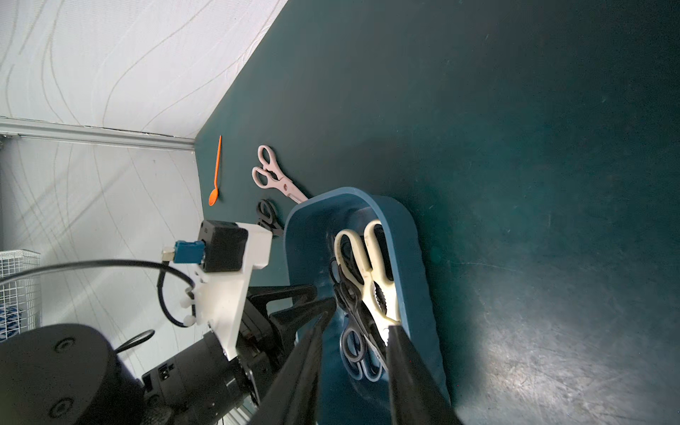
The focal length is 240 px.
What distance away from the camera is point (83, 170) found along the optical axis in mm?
611

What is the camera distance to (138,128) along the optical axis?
2.097 ft

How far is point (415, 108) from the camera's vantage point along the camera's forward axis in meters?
0.238

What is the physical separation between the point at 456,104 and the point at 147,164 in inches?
32.96

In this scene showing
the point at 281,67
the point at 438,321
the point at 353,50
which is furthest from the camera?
the point at 281,67

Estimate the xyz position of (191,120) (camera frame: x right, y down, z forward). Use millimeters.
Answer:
(-416, -226, 654)

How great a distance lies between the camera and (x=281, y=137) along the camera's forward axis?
0.404 m

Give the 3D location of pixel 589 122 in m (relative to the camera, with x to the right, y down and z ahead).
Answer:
(0.162, -0.053, 0.156)

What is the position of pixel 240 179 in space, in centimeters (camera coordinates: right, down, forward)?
(-22.8, -6.2, 52.8)

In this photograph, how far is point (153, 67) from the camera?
47.3 cm

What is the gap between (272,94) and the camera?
16.51 inches

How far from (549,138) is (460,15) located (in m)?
0.124

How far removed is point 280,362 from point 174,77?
57.7 cm

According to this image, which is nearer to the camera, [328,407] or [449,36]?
[449,36]

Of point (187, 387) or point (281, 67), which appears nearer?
point (187, 387)

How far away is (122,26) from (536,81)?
57.5 cm

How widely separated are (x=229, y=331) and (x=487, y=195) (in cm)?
23.0

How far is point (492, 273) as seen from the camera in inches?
7.84

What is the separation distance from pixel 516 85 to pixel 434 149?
2.88 inches

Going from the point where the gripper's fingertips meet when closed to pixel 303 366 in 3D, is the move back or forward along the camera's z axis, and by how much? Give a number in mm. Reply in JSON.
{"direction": "back", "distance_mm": 20}

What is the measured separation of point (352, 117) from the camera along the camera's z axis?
0.294 m

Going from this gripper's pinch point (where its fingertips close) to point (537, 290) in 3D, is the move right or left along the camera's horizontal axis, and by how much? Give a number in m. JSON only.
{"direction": "right", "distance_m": 0.146}

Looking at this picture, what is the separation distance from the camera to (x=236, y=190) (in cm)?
54.6

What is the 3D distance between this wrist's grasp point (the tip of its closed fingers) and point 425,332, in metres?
0.143

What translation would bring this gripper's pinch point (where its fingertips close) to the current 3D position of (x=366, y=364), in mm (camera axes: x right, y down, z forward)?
(27, 123, 191)

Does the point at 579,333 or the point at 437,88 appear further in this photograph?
the point at 437,88

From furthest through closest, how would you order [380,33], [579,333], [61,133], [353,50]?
[61,133] > [353,50] > [380,33] > [579,333]
